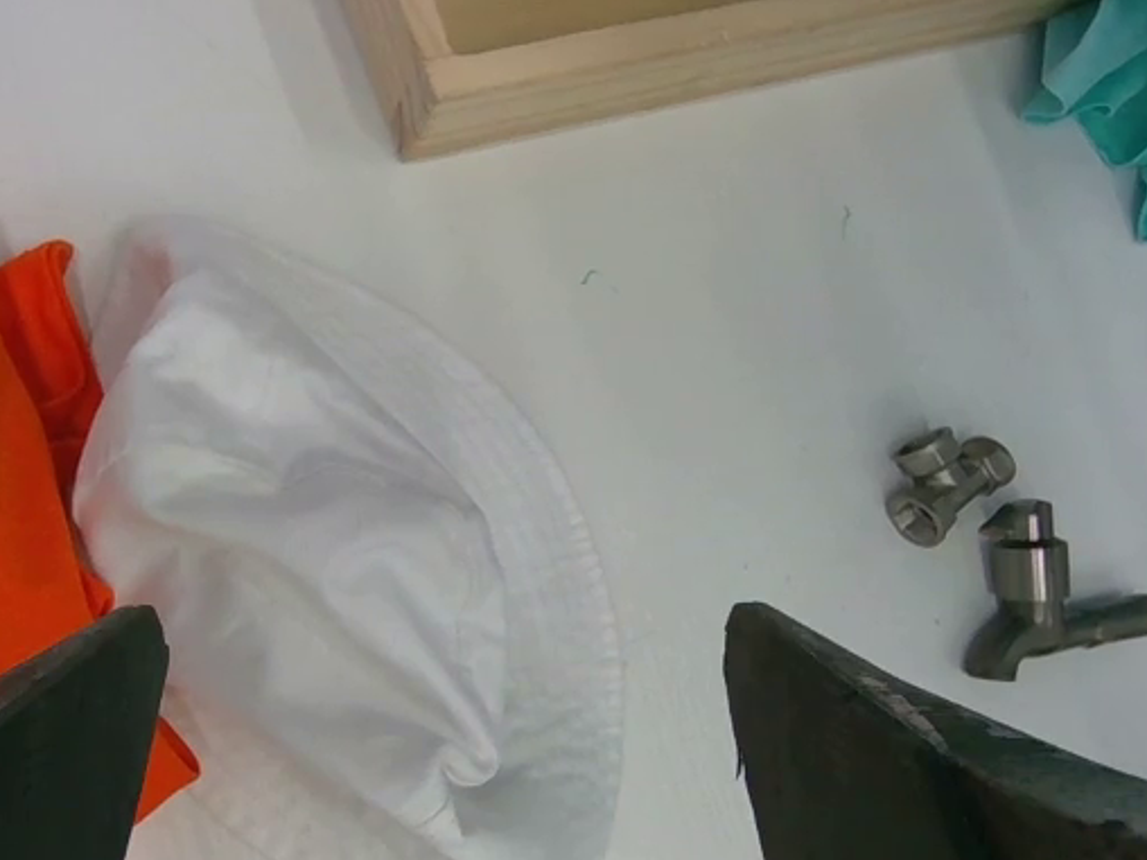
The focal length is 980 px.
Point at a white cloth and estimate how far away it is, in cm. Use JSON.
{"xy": [324, 499], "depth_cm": 28.5}
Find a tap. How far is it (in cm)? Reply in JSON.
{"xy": [1042, 624], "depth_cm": 42.2}
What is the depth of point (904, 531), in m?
0.426
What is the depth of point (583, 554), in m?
0.387
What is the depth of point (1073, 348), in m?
0.477
